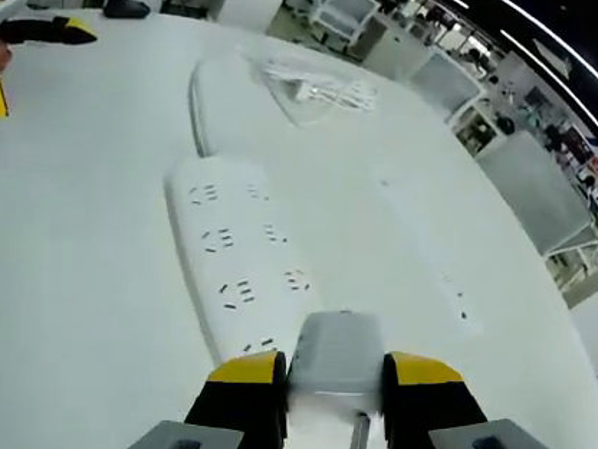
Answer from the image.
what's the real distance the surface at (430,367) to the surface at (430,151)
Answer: About 67 centimetres
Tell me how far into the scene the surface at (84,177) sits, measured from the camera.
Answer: About 22 centimetres
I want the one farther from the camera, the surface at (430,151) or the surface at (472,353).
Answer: The surface at (430,151)
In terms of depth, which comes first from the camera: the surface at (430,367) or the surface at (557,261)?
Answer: The surface at (430,367)
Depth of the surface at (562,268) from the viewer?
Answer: About 197 centimetres
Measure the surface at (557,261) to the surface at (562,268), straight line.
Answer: About 19 centimetres
